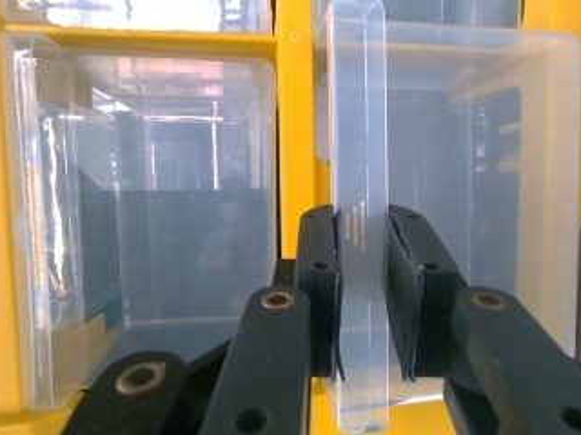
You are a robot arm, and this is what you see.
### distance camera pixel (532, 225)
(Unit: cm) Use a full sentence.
From the viewpoint of this photo, pixel (532, 225) is 14cm away.

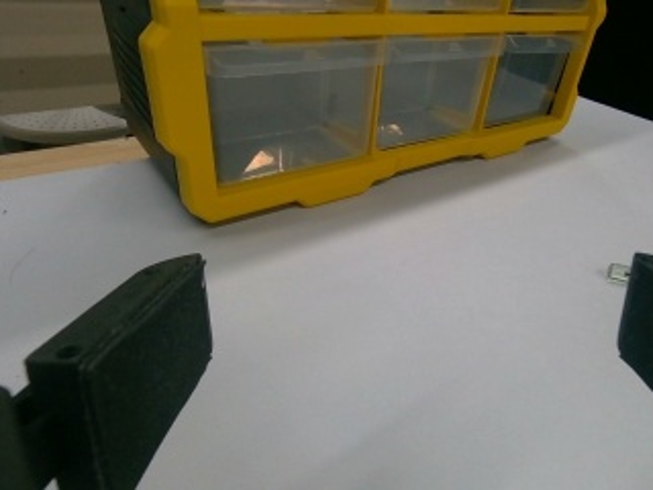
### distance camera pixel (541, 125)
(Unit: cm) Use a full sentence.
From the viewpoint of this photo, pixel (541, 125) is 42cm away.

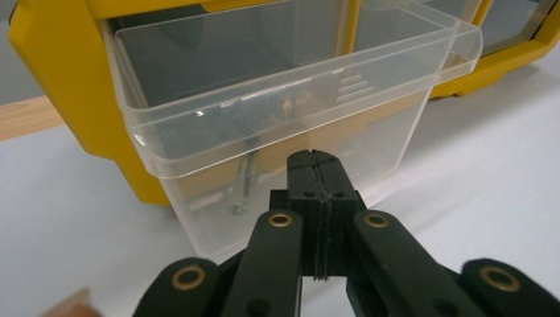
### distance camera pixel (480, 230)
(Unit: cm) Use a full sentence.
From the viewpoint of this photo, pixel (480, 230) is 16cm away.

